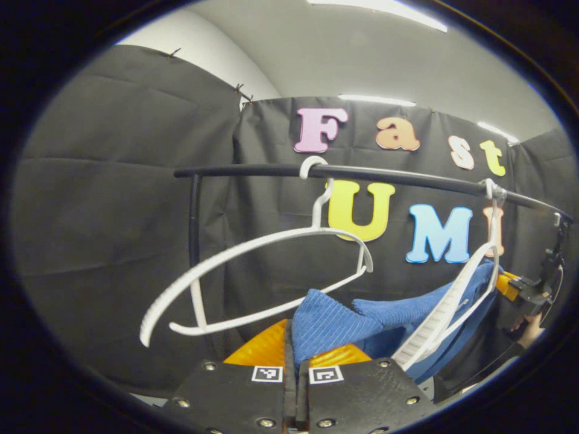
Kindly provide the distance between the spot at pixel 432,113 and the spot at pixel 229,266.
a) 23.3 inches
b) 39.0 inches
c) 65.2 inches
c)

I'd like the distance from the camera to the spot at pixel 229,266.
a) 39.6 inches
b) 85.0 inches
a)

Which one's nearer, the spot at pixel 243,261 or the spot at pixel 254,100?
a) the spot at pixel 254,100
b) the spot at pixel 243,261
b)

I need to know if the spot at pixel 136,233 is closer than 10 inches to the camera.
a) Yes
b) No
b)

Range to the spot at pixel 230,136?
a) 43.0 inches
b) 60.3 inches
a)

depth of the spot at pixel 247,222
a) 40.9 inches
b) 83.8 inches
a)

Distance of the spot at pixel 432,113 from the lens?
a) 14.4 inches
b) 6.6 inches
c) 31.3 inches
c)

